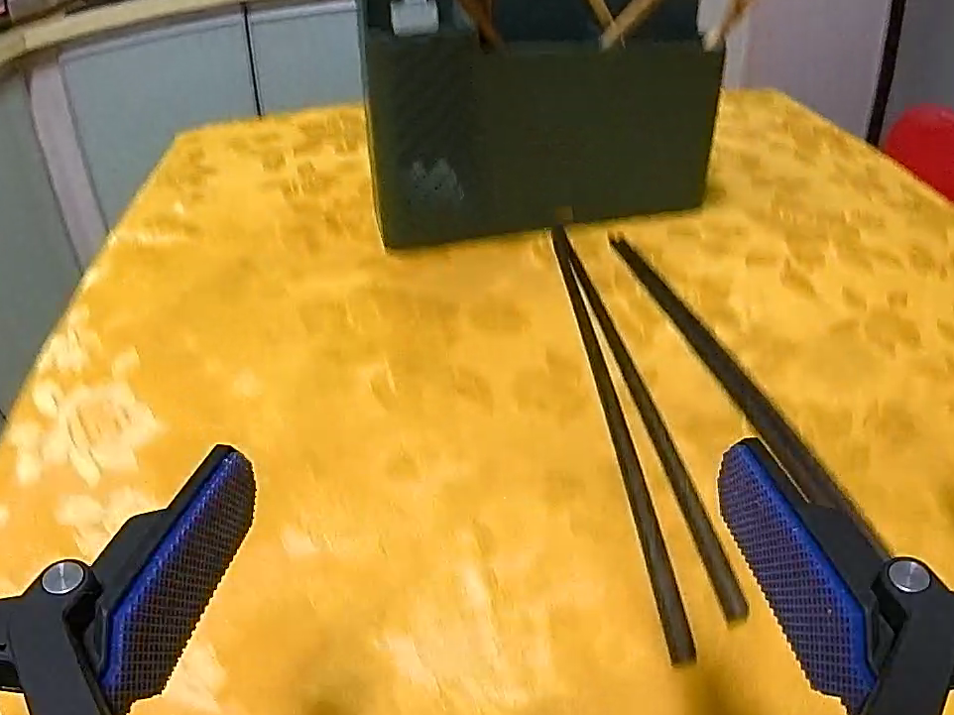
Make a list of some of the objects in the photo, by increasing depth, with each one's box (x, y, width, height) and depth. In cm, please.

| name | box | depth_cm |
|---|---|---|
| black chopstick | [552, 227, 144, 438] | 16.2 |
| black chopstick | [553, 229, 197, 395] | 16.4 |
| black chopstick | [610, 236, 280, 322] | 20.5 |

